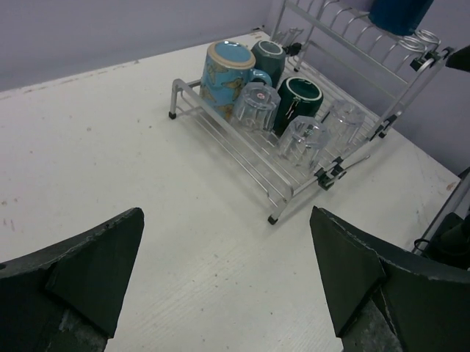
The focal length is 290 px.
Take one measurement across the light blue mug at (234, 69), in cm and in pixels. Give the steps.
Actual size ≈ 11.7 cm
Edge pixels: (201, 95), (253, 55)
Size in pixels = √((253 − 201)² + (95 − 55)²) = 66 px
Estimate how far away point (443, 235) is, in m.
0.505
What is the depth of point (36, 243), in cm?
38.6
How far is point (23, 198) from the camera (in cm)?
41.8
